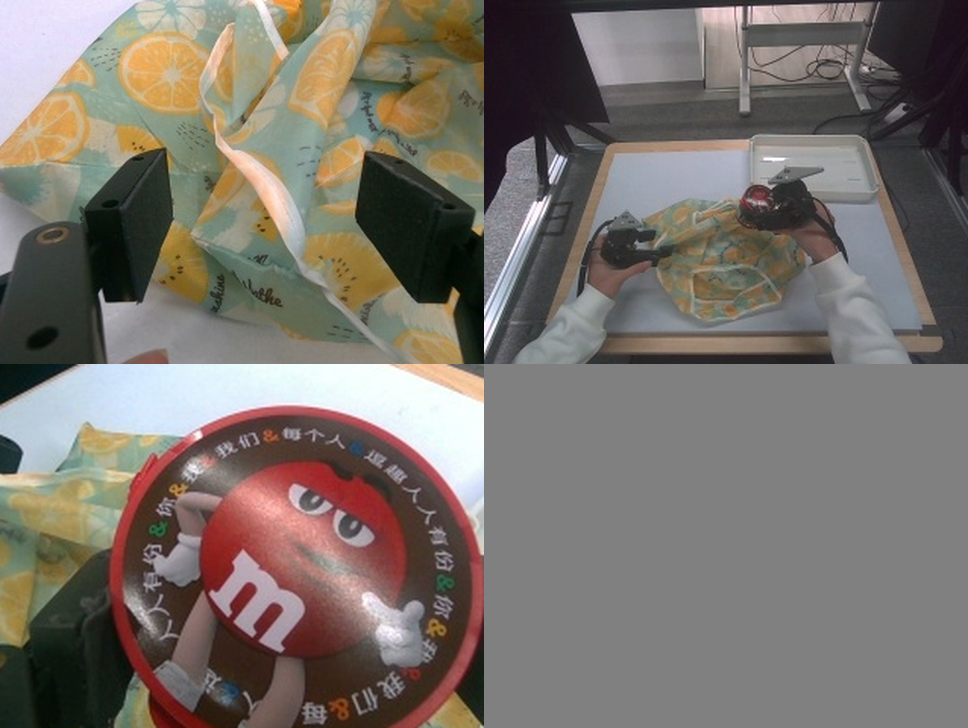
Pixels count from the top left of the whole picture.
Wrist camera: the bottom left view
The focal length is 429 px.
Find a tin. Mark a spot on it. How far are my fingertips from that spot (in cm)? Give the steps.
Where the fingertips would meet: at (281, 571), depth ≈ 11.2 cm
Tin: at (296, 581), depth ≈ 7.4 cm
Forward = object depth − fingertip depth = 7.4 − 11.2 = -3.8 cm
Right of the fingertips ≈ 0.0 cm
Down from the fingertips ≈ -0.1 cm
Total distance = √(forward² + right² + down²) = √((-3.8)² + 0.0² + (-0.1)²) = 3.8 cm
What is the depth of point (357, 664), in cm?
7.1
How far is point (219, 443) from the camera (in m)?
0.081
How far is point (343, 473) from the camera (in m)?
0.080
